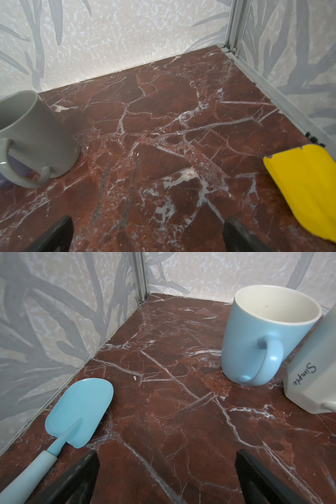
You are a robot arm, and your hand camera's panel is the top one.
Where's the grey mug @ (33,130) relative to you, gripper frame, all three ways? 0.142 metres to the left, 0.005 metres up, 0.118 metres forward.
